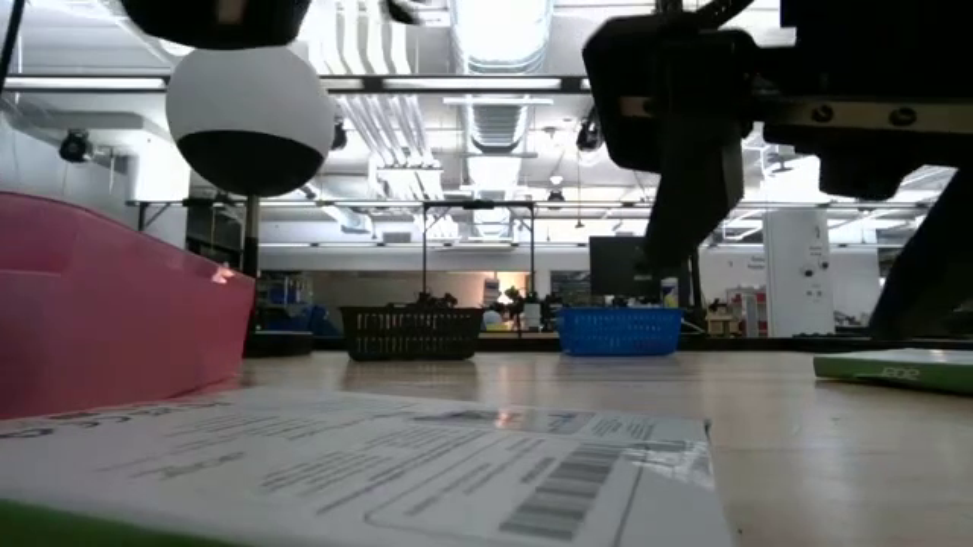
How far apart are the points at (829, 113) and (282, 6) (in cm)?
20.8
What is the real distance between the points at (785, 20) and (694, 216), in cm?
7.4
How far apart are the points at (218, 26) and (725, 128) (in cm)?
18.7
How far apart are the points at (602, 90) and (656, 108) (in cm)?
3.1
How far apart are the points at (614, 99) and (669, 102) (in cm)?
3.7
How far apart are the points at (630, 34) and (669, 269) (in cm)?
9.1
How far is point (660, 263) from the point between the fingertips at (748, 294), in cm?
2.4
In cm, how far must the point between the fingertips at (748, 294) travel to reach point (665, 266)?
2.4
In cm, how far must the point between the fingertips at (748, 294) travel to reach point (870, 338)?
2.5
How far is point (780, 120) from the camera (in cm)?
16.5
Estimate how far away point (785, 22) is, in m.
0.158
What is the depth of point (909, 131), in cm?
14.8
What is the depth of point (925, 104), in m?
0.136
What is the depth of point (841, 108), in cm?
15.0
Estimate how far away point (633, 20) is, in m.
0.183
